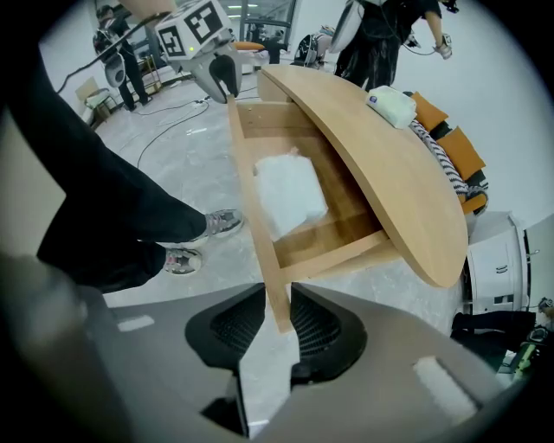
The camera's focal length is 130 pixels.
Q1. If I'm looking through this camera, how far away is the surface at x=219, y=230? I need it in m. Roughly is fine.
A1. 0.47 m

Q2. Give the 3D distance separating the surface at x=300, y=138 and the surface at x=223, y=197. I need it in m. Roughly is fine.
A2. 0.43 m

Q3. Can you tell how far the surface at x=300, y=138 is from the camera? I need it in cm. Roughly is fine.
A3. 29 cm

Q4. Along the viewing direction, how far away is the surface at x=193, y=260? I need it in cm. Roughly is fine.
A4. 43 cm

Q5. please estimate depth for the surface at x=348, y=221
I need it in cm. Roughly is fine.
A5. 22 cm

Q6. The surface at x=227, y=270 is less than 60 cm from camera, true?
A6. yes

